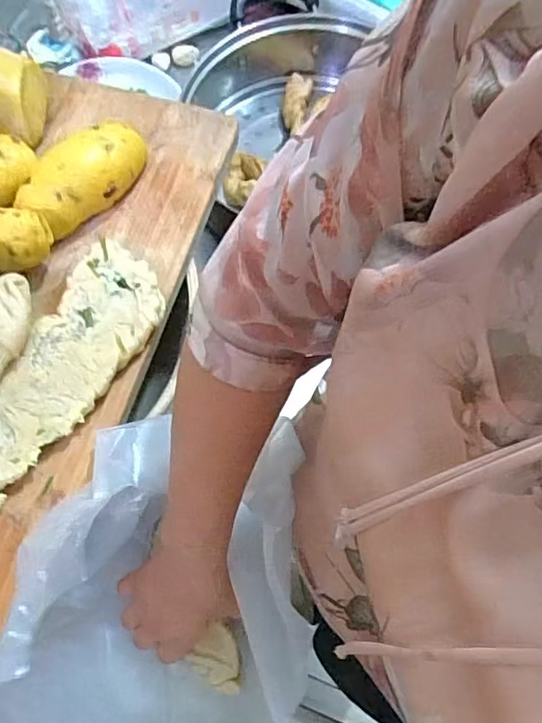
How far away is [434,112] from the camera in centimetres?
20.1

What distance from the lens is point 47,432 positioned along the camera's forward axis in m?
0.37

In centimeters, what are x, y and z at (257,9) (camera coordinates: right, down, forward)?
(-2.1, -38.5, 69.8)

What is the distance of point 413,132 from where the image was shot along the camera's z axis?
20.8 centimetres

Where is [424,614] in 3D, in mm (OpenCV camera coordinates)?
(60, 100, 204)

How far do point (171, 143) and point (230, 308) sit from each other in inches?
10.78

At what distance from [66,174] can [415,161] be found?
314 mm

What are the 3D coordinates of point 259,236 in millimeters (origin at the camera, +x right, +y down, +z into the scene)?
(-7, -58, 282)

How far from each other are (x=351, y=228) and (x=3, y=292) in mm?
262

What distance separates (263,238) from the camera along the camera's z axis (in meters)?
0.28

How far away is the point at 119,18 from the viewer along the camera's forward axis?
724 millimetres

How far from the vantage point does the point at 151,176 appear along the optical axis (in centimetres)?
49.9

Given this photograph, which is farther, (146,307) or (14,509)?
(146,307)

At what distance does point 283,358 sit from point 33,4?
0.77 metres

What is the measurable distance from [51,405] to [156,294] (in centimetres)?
11.5

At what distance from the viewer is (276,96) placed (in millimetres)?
751

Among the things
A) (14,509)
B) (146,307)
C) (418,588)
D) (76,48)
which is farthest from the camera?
(76,48)

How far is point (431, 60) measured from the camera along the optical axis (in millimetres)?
201

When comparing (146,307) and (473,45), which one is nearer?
(473,45)

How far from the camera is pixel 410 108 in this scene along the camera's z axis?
207 millimetres

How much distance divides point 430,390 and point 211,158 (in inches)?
14.69

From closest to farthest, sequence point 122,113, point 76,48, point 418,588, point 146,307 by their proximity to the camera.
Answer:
point 418,588 → point 146,307 → point 122,113 → point 76,48

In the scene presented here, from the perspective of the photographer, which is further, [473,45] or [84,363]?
[84,363]
